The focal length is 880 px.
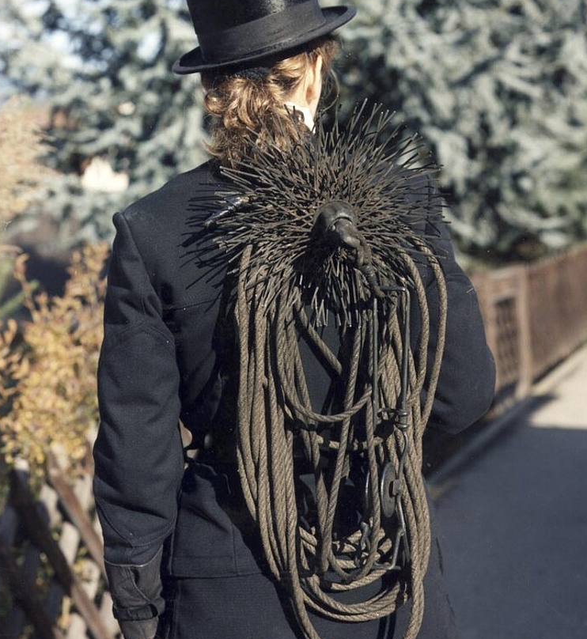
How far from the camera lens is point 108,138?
597 centimetres

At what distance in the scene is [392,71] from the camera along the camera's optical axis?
5.99 m

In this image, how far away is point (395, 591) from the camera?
1537 millimetres

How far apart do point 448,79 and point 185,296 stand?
5078 mm

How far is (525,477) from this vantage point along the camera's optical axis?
5650mm

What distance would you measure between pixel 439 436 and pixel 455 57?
8.72 feet

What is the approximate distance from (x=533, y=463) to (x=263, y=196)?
4.87 metres

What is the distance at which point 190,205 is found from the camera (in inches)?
62.9

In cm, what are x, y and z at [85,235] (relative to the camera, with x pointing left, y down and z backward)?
(144, -59, -609)

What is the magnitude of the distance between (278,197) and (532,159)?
19.3 feet

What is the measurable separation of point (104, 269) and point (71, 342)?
8.88 ft

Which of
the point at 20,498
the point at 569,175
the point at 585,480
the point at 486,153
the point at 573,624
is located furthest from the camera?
the point at 569,175

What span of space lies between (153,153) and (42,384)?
322 centimetres

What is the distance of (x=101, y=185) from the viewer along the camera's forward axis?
22.0 feet

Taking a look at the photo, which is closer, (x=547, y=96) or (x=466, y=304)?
(x=466, y=304)

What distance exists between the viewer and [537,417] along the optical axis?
7.18 m

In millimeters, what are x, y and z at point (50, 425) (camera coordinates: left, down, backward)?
(850, 369, -3063)

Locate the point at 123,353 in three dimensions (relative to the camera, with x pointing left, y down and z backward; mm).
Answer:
(299, 60, -1540)

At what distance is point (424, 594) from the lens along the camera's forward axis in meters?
1.60

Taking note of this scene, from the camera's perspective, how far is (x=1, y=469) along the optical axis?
117 inches

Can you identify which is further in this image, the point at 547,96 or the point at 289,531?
the point at 547,96

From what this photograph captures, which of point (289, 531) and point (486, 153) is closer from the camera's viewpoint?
point (289, 531)

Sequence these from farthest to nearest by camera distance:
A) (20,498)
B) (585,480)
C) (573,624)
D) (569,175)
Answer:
1. (569,175)
2. (585,480)
3. (573,624)
4. (20,498)
